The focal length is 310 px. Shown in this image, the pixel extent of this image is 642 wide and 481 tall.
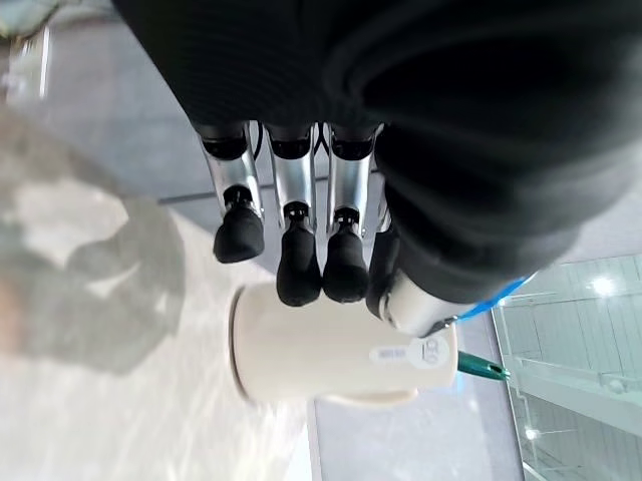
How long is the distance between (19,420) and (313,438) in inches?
20.76

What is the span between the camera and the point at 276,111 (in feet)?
0.255

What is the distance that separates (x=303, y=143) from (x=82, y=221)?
0.082m

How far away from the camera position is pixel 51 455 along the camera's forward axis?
7.7 centimetres

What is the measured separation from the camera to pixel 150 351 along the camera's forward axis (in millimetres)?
122

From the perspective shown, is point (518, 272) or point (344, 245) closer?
point (518, 272)

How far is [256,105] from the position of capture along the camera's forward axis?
77 mm

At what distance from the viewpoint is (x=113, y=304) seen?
0.349ft

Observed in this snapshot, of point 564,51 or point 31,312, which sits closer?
point 564,51

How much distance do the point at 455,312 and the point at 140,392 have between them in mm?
112

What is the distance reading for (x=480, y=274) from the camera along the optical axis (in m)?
0.067

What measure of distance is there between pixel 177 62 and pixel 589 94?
74 millimetres

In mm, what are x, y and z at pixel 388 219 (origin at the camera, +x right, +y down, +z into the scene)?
(22, -15, 113)

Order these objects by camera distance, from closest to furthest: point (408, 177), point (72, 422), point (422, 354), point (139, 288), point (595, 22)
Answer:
1. point (595, 22)
2. point (408, 177)
3. point (72, 422)
4. point (139, 288)
5. point (422, 354)

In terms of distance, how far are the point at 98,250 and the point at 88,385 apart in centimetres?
4.3

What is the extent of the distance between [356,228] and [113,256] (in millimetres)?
97

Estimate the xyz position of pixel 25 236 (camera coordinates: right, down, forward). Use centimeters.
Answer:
(-7.9, -0.6, 8.1)

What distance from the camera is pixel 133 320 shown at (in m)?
0.115

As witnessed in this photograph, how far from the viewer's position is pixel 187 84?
73 millimetres

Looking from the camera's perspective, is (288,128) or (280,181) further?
(280,181)

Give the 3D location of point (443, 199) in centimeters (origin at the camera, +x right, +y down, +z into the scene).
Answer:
(2.1, -1.1, 5.8)

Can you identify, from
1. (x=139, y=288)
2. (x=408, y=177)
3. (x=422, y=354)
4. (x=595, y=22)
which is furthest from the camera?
(x=422, y=354)

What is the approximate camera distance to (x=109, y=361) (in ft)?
0.332
